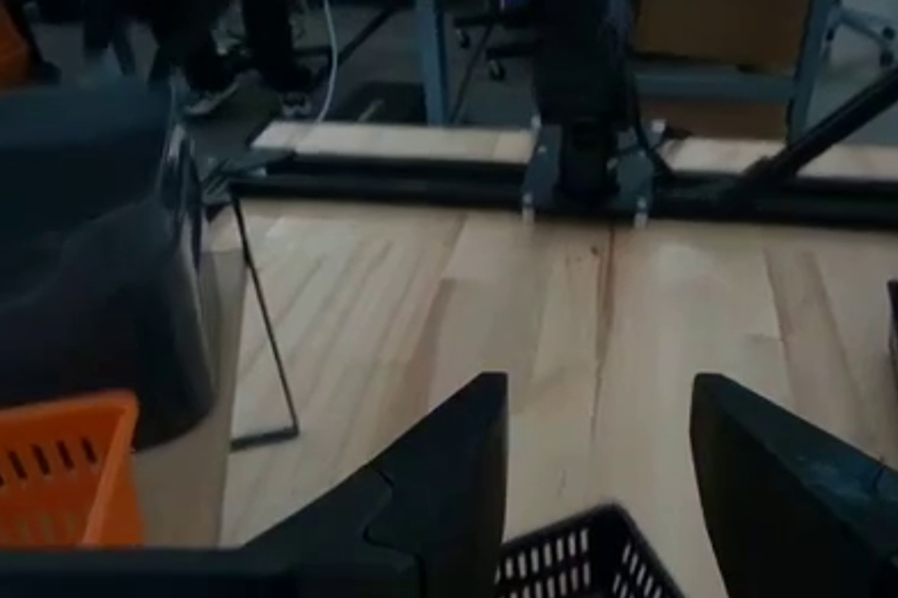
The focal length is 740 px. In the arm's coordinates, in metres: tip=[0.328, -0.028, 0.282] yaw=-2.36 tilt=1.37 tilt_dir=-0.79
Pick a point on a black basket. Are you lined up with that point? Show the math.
Black basket: at (585, 576)
Where the gripper would land if lowered straight down: below the image
Error right in the image ≈ 0.015 m
Error up in the image ≈ 0.177 m
Image right, in the arm's axes = (cos(yaw), sin(yaw)) = (cos(-2.36), sin(-2.36)) = (-0.710, -0.704)
Image up, in the arm's axes = (-sin(yaw), cos(yaw)) = (0.704, -0.710)
Move = error right × image right + error up × image up = 0.015 × (-0.710, -0.704) + 0.177 × (0.704, -0.710) = (0.114, -0.136) m
Target = tip + move = (0.328, -0.028) + (0.114, -0.136) = (0.442, -0.164) m
Length of the move = √(0.114² + (-0.136)²) = 0.177 m
Lined up (within 0.02 m)? 0.177 ≥ 0.02, so no
